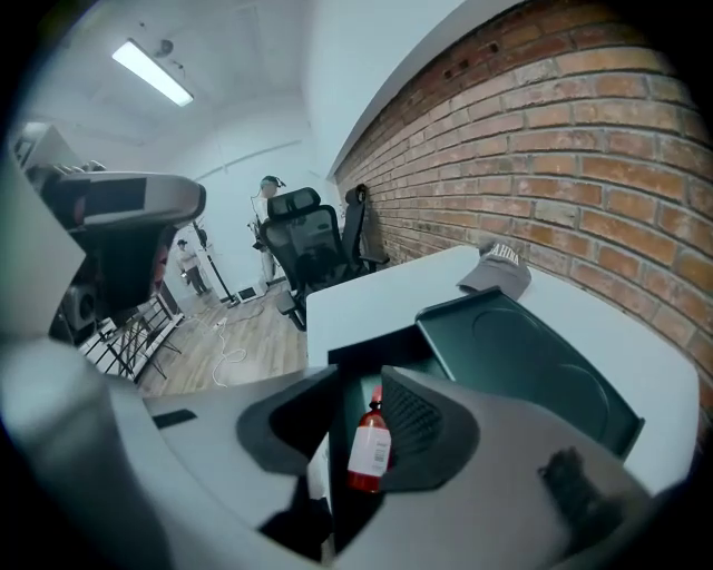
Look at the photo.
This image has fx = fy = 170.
(1) Which is the closer of the two, the grey baseball cap located at column 497, row 273 or point column 235, row 172?
Solution: the grey baseball cap located at column 497, row 273
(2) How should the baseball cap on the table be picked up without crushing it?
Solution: Gently, by its brim
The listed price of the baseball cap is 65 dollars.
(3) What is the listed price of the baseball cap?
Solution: 65 dollars
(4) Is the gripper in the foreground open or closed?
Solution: Partly open
(5) Looking at this photo, what's the depth of point column 358, row 267?
Solution: 1103 mm
(6) Compute the depth of point column 216, row 357 in camera coordinates.
Solution: 1375 mm
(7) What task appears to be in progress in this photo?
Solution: A small red bottle appears to be in the process of being placed into or taken out of a dark green box.
(8) What depth would a depth sensor at the camera report for the white tabletop located at column 379, row 294?
Solution: 416 mm
